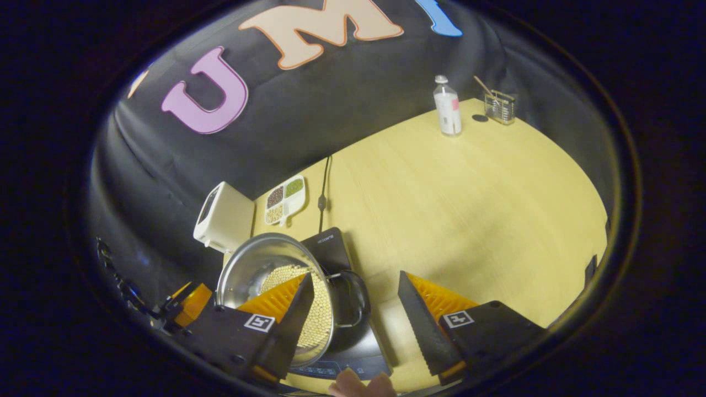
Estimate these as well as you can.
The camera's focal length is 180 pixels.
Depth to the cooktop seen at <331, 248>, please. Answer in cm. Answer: roughly 29.8 cm
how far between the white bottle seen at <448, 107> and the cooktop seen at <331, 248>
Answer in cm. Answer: roughly 43.7 cm
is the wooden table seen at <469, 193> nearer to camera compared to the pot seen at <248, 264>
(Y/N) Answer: N
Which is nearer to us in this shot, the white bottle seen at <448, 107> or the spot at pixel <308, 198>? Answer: the white bottle seen at <448, 107>
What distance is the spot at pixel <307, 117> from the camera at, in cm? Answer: roughly 43.4 cm
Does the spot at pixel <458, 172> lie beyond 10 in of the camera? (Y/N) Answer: Y
